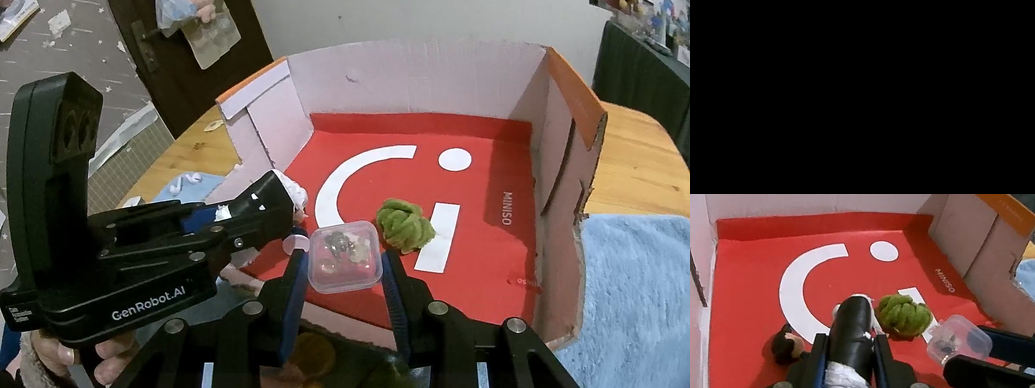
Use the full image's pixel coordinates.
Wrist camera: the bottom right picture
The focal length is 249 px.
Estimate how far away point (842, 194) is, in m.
0.252
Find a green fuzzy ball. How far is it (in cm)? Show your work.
Position in the image: (903, 316)
Opposite edges: (878, 306), (929, 325)
Size in pixels = √((929 − 878)² + (325 − 306)²) = 54 px
True size ≈ 4.3 cm
Distance = focal length × true size ÷ size in pixels = 249 × 4.3 ÷ 54 = 19.8 cm
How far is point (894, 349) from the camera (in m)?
0.186
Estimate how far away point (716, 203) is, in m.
0.207
